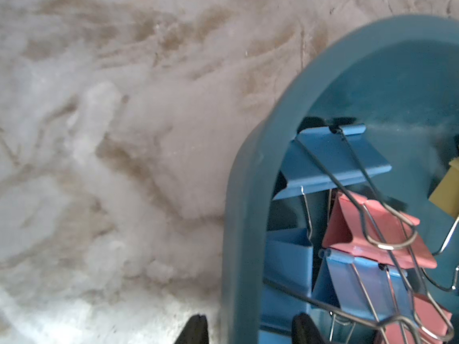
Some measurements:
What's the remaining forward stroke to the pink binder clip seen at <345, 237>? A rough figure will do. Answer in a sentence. The gripper's remaining advance to be level with the pink binder clip seen at <345, 237> is 3 cm.
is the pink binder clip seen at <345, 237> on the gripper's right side Yes
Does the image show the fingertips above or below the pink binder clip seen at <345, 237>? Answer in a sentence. The fingertips appear below the pink binder clip seen at <345, 237> in the image.
